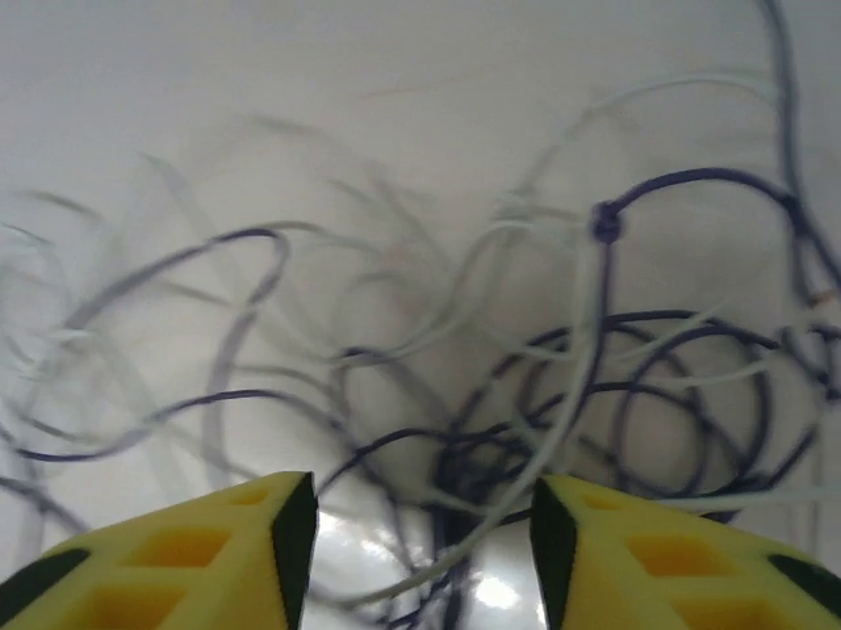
How far must the arm move sideways so the gripper is aligned with the small knot at x=606, y=226? Tell me briefly.
About 4.2 cm right, I think.
